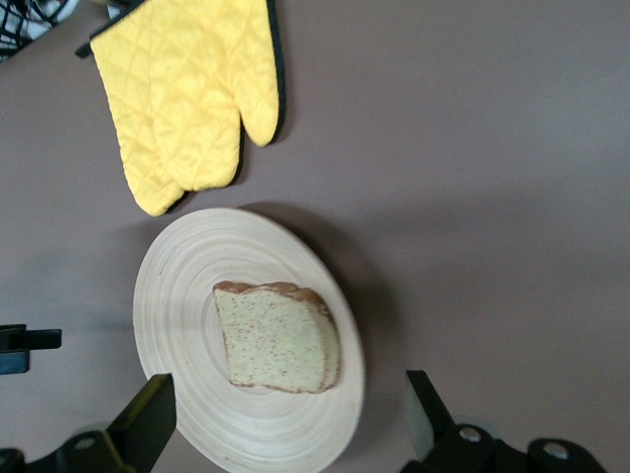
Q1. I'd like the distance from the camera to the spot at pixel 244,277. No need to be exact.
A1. 0.42 m.

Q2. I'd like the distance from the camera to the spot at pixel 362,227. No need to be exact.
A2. 0.37 m.

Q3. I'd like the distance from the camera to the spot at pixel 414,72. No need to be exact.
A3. 0.32 m.

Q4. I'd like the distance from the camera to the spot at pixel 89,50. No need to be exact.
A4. 0.50 m.

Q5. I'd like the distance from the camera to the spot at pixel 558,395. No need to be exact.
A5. 0.31 m.

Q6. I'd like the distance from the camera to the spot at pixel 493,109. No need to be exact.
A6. 0.30 m.

